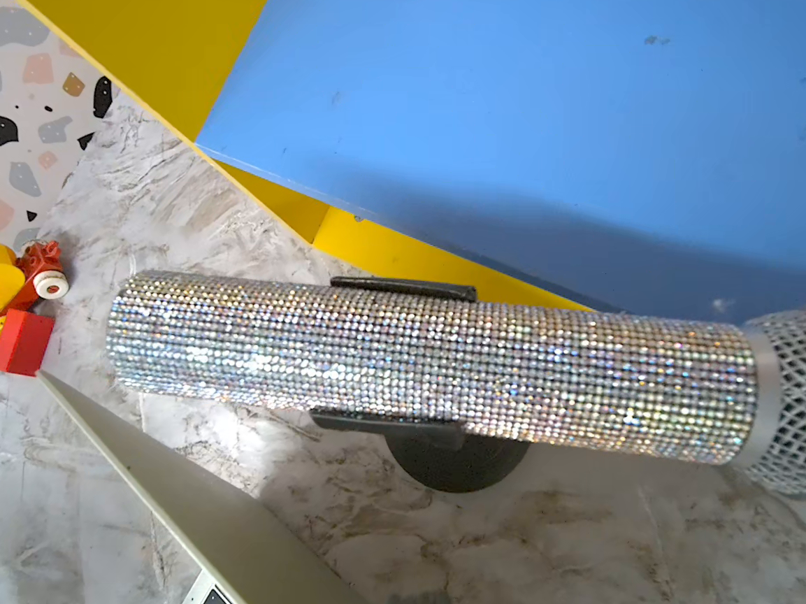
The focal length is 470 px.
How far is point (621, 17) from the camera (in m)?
0.205
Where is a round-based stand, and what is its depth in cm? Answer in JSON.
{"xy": [468, 468], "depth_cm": 31.4}
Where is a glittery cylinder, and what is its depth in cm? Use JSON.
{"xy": [604, 381], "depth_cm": 12.5}
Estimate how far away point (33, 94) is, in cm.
52.5
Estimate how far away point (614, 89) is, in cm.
20.0
